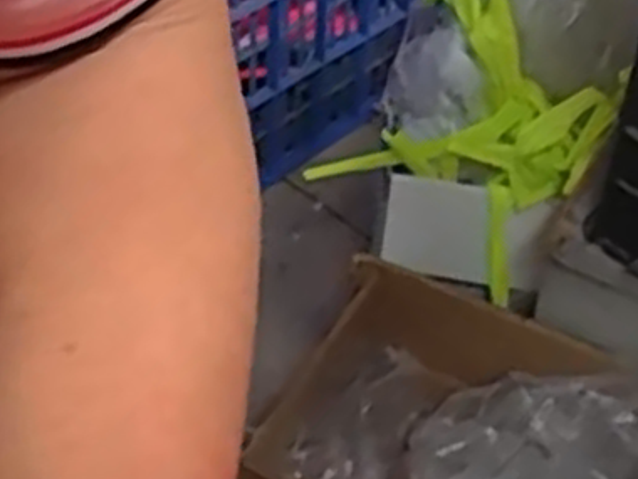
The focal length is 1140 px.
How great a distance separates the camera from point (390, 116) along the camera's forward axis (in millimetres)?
1075

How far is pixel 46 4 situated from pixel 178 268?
0.217 feet

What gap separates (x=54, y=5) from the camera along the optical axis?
0.857ft

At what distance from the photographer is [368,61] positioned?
4.929 feet

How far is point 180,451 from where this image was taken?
241 millimetres

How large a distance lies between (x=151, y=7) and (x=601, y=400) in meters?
0.66

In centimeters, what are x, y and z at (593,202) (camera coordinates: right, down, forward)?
(19.6, -2.6, 80.3)

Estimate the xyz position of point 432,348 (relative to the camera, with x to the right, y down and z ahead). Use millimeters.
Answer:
(97, 92, 970)

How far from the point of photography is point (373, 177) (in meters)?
1.02

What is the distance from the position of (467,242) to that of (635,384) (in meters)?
0.21

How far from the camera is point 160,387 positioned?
24.7 cm

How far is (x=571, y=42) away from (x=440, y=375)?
320 mm

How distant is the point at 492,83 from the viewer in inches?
39.97

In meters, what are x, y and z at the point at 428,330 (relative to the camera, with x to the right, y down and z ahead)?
(0.093, 0.076, 0.960)

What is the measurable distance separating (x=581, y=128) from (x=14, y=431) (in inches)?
30.78

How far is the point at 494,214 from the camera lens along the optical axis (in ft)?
3.27

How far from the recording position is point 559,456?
2.743 ft

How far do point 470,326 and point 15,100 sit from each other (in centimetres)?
69.3
